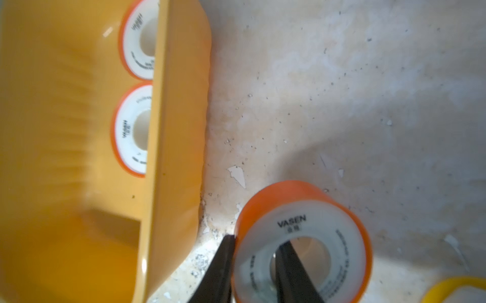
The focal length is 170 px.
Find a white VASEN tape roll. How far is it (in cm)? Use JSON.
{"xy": [291, 210], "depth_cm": 7.1}
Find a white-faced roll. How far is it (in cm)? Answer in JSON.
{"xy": [137, 37], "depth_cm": 14.0}
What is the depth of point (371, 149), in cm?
11.6
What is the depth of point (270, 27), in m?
0.14
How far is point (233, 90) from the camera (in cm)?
14.5
